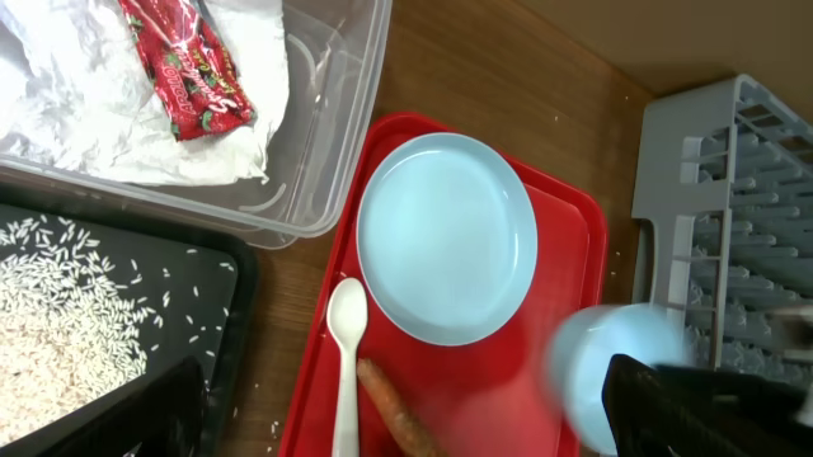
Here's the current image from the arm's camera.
Which ways, and how much each, should the gripper shift so its fingertips land on the carrot?
1) 1 cm to the right, 22 cm down, 15 cm forward
2) 1 cm to the right, 22 cm up, 15 cm forward
Answer:
1
Determine whether the white spoon or the bowl near x=447, y=221 is closer to the gripper's fingertip.
1) the bowl
2) the white spoon
Answer:
2
